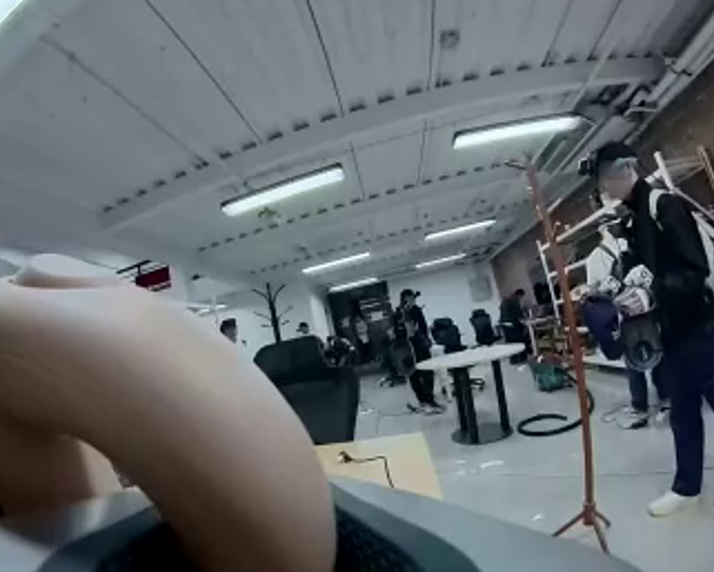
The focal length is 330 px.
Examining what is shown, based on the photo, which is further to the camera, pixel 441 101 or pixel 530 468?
pixel 441 101

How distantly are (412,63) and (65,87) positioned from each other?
216.7cm

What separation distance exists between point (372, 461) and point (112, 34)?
215.0cm

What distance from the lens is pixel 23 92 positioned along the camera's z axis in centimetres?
117.3

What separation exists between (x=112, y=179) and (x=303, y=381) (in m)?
2.45

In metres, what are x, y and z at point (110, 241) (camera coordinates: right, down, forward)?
(-2.594, -0.543, 2.966)

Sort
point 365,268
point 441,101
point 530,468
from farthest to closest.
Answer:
point 365,268 → point 441,101 → point 530,468

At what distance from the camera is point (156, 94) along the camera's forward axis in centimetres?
169.1

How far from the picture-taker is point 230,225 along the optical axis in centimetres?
389.3

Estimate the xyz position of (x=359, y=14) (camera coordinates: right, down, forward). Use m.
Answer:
(0.084, -1.504, 1.652)

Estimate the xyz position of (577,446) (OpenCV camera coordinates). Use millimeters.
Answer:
(1621, 1074, 2143)

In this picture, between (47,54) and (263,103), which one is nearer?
(47,54)

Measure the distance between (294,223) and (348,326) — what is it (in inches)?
65.79

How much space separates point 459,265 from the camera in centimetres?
539.1

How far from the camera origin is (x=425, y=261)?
5.08 metres

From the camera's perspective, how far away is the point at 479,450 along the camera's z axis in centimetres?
251.9

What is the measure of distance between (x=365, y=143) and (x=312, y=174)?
0.67m

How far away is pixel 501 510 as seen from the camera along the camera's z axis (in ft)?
5.29

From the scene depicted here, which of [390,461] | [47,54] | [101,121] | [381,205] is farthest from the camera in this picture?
[381,205]

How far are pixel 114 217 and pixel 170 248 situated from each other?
115.4 cm

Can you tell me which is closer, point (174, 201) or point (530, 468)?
point (530, 468)

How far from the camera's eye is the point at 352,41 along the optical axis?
183.5 cm

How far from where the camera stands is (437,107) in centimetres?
244.5
